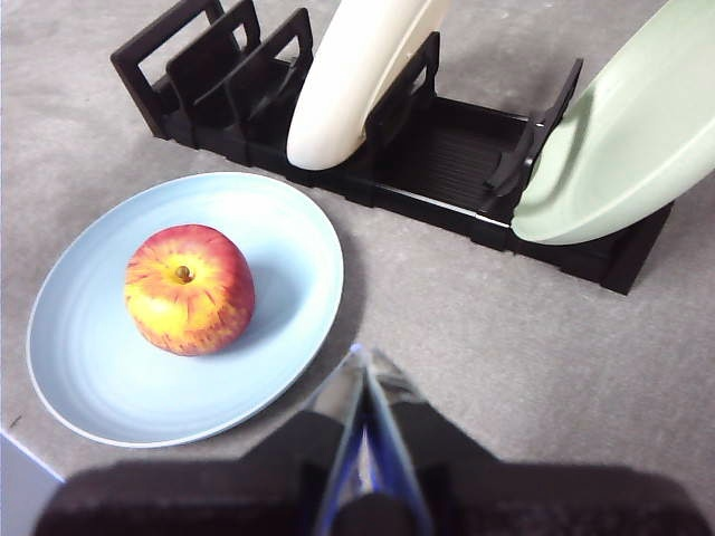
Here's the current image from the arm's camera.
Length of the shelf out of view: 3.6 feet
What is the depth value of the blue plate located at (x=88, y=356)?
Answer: Around 32.0 cm.
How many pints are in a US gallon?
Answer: There are 8 pints in a US gallon.
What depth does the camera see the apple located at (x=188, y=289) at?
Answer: It's 26.8 cm away.
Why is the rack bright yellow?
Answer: It isn't; the rack is black.
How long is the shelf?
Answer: 3.6 feet
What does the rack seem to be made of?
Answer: The rack seems to be made of black plastic.
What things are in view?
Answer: An apple, three plates or dishes, a black rack and a gripper.
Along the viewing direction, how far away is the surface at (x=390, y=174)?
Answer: Depth: 38.3 cm.
